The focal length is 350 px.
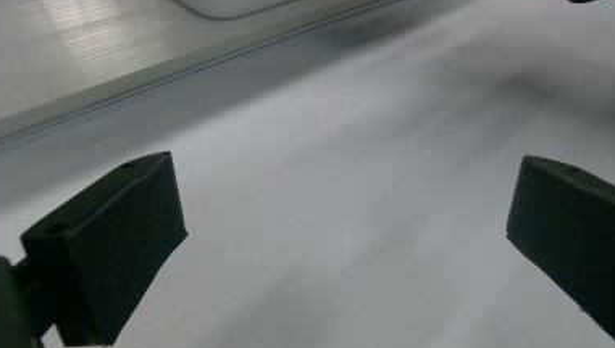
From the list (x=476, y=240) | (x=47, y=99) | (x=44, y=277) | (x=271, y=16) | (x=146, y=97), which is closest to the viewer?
(x=44, y=277)

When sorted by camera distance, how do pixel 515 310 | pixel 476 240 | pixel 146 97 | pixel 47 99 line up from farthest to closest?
1. pixel 146 97
2. pixel 47 99
3. pixel 476 240
4. pixel 515 310

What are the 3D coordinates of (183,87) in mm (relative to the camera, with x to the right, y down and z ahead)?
(-76, -53, 218)

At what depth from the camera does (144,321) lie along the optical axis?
0.129 metres

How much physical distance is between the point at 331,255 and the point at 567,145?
0.538ft

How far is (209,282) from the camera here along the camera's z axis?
5.51 inches

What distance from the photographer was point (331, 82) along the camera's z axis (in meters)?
0.230

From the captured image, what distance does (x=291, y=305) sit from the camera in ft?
0.445

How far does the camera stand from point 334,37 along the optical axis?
0.874ft

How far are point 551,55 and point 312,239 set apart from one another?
0.258 metres

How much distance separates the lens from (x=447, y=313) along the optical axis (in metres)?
0.136

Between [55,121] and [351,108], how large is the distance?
162 millimetres

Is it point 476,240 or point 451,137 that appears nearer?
point 476,240

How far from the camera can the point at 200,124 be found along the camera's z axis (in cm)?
19.8

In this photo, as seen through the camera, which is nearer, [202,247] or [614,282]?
[614,282]

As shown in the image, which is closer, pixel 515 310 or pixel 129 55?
pixel 515 310

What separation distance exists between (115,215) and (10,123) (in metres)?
0.159

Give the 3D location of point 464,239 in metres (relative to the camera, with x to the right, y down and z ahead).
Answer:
(0.072, 0.030, 0.158)

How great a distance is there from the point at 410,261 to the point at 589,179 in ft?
0.280

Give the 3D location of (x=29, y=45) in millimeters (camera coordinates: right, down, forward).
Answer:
(-163, -75, 212)

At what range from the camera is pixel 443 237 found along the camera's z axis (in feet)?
0.519

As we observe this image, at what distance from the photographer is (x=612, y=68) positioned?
265mm

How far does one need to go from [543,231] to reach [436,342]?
6.8 cm
